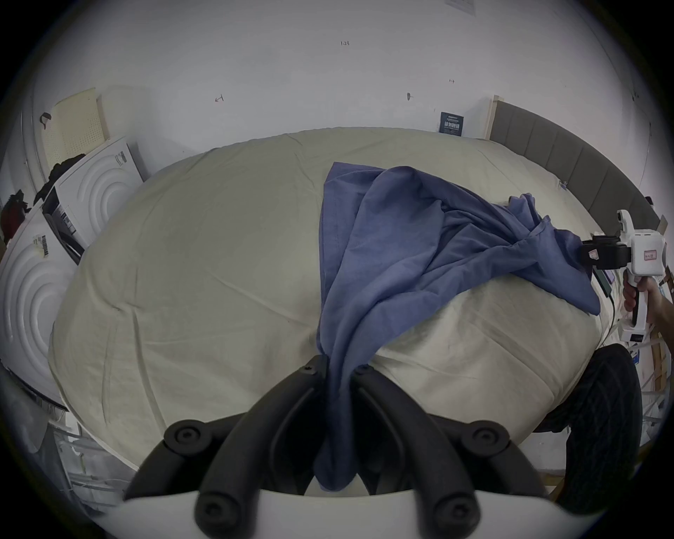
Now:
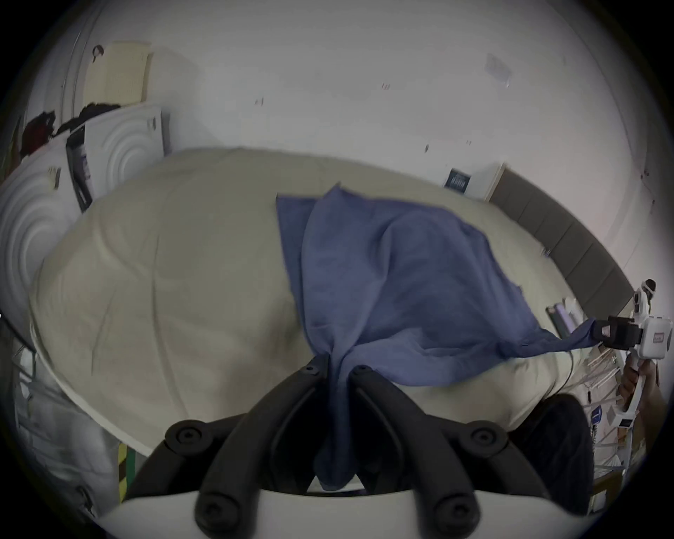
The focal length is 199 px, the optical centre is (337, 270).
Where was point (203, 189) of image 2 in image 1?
[176, 209]
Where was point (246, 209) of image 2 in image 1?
[216, 219]
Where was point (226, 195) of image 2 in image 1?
[196, 209]
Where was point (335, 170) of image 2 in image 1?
[310, 145]
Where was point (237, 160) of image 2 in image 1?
[207, 166]
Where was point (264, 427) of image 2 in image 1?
on the gripper
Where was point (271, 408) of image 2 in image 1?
on the gripper
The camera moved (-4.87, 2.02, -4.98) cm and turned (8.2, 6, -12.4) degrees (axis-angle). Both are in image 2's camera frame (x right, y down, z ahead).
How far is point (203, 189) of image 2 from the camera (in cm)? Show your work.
Match in image 1: (176, 209)
Lens distortion: too large to triangulate
Depth by eye ≈ 35.8 cm
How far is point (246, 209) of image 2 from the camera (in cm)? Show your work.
Match in image 1: (216, 219)
Lens distortion: too large to triangulate
Depth by eye ≈ 32.6 cm
